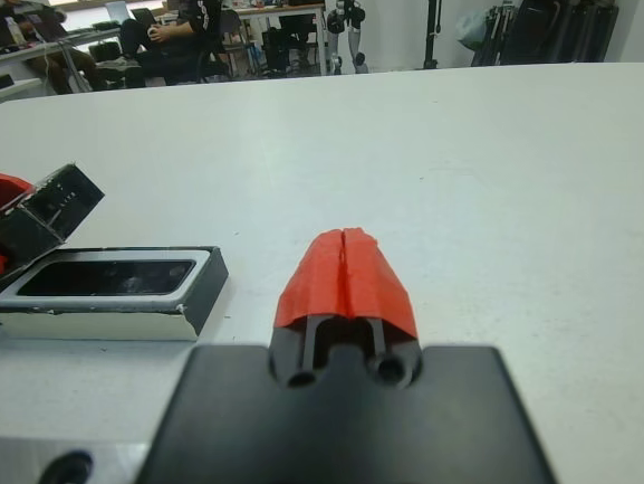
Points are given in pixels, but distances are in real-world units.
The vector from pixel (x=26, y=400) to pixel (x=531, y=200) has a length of 29.7 centimeters.
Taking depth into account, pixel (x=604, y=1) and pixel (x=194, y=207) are 240.2 centimeters apart.
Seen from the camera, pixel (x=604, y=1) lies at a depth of 166.1 centimeters.
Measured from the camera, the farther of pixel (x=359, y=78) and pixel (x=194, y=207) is pixel (x=359, y=78).
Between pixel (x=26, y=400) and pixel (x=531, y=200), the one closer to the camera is pixel (x=26, y=400).
